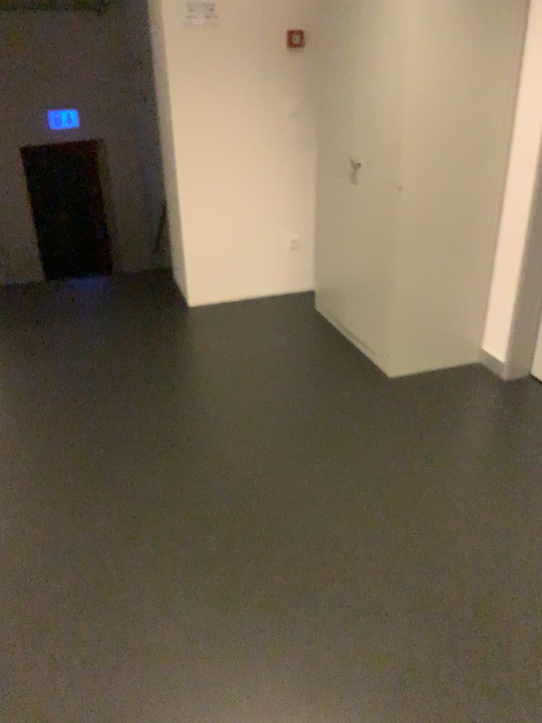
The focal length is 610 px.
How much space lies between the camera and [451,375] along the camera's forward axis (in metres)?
3.01

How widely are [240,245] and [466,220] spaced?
1.56 m

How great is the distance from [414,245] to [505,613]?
62.2 inches

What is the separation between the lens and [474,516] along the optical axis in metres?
2.07

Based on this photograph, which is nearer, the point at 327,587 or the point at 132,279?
the point at 327,587

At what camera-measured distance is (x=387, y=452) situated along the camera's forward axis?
7.93ft

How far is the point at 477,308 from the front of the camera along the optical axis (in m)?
2.97

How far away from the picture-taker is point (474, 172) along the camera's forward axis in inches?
105

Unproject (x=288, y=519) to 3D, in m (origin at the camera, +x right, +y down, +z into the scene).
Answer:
(0.06, 0.56, 2.07)

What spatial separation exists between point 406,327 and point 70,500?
1672 millimetres

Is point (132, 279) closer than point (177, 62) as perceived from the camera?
No

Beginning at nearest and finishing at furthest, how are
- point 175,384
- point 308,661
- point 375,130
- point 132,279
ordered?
point 308,661 < point 375,130 < point 175,384 < point 132,279

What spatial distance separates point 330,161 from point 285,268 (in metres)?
0.92

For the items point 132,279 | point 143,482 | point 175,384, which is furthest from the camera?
point 132,279

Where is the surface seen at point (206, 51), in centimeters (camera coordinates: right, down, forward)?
(-35, -166, 334)

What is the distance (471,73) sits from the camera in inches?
97.4

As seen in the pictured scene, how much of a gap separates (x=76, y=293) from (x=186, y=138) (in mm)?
1399

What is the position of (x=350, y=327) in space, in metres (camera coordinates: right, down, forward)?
(0.44, -0.14, 3.33)

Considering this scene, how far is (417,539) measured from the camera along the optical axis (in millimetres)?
1973

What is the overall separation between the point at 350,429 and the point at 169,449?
757mm

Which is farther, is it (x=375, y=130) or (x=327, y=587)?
(x=375, y=130)

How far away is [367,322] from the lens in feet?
10.2

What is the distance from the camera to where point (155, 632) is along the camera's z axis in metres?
1.66
